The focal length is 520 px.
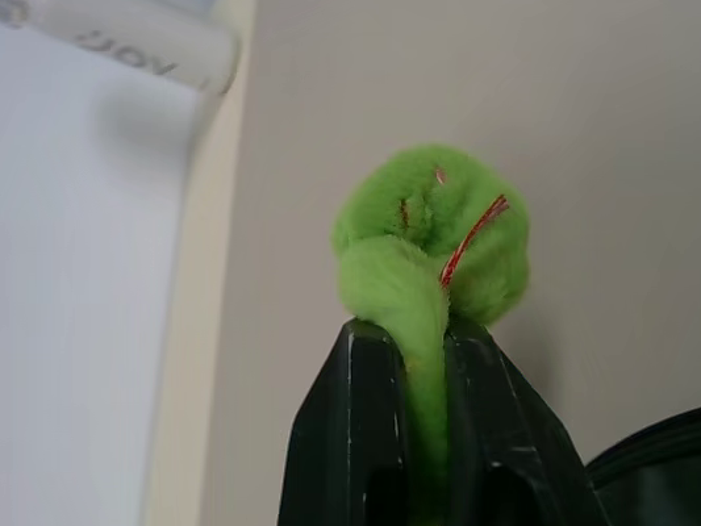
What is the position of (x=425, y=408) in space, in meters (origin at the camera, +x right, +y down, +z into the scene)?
(0.010, 0.020, 0.071)

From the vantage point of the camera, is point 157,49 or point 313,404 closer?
point 313,404

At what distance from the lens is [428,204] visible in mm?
97

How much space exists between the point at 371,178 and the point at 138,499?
0.57 m

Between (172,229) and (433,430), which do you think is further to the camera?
(172,229)

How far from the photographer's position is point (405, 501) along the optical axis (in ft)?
0.20

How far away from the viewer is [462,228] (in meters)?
0.10

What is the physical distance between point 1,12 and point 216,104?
20.5cm

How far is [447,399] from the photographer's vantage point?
7.2 centimetres

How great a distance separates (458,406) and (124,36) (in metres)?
0.54

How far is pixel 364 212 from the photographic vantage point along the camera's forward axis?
0.10 metres

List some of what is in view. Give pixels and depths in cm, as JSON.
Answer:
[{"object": "fuzzy green ball", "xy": [435, 225], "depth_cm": 9.7}]

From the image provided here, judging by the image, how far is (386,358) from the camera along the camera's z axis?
0.07 m

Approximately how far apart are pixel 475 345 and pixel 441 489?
0.067ft

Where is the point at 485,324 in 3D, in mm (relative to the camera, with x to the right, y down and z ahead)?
(25, 11, 94)

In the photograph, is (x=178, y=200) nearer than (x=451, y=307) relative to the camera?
No

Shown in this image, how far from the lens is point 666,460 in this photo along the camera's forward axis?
4.46 inches

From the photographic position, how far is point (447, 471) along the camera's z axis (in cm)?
6.8
